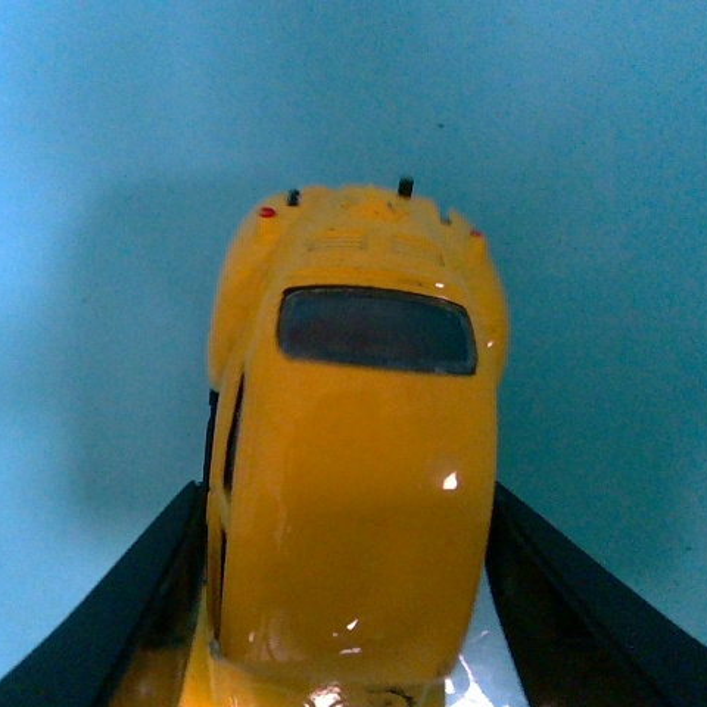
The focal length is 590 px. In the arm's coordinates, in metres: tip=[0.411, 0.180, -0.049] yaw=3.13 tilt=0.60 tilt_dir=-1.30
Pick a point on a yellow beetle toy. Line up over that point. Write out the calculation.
Yellow beetle toy: at (357, 472)
Going straight down, the gripper lands at: (330, 485)
Gap right in the image ≈ 0.005 m
Gap up in the image ≈ 0.005 m
Image right, in the arm's axes = (cos(yaw), sin(yaw)) = (cos(3.13), sin(3.13)) = (-1.000, 0.012)
Image up, in the arm's axes = (-sin(yaw), cos(yaw)) = (-0.012, -1.000)
Move = gap right * image right + gap up * image up = 0.005 * (-1.000, 0.012) + 0.005 * (-0.012, -1.000) = (-0.005, -0.005) m
Goal = tip + move = (0.411, 0.180) + (-0.005, -0.005) = (0.406, 0.175) m
Length of the move = sqrt((-0.005)^2 + (-0.005)^2) = 0.007 m
Lined up before moving (within 0.02 m)? 0.007 < 0.02, so yes
